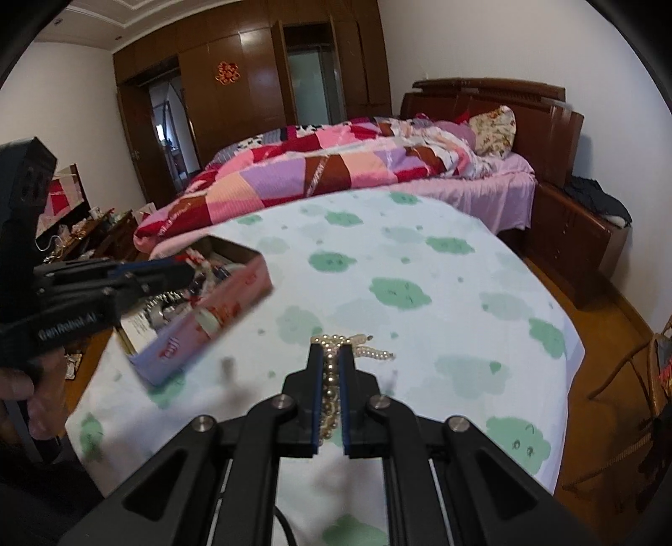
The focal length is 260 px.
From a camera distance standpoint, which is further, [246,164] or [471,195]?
[246,164]

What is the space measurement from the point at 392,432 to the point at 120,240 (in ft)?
8.05

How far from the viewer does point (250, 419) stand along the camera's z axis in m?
0.07

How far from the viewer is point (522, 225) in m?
1.08

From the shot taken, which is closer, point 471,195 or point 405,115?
point 471,195

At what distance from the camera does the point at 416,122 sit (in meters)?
1.72

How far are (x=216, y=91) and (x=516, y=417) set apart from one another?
362.9cm

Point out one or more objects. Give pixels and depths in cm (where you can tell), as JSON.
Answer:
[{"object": "round table", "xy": [462, 303], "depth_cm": 25.0}, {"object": "bed", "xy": [336, 168], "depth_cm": 94.4}, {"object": "dark wardrobe", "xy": [252, 84], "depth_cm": 234.3}, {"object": "pearl necklace", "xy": [332, 378]}]

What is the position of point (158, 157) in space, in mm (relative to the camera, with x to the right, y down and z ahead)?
(-2617, -1991, 2946)

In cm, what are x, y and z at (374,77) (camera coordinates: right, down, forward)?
(60.5, -276.3, 252.5)

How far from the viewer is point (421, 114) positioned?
1844 millimetres

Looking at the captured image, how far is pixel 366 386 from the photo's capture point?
0.298 ft

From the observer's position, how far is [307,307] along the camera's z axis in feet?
0.94

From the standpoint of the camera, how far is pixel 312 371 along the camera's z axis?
0.10 metres

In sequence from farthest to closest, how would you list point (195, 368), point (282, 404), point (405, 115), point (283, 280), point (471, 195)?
point (405, 115) > point (471, 195) > point (283, 280) > point (195, 368) > point (282, 404)

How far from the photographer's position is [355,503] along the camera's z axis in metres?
0.12

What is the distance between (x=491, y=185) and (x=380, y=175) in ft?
1.84

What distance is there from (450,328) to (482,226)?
0.23m
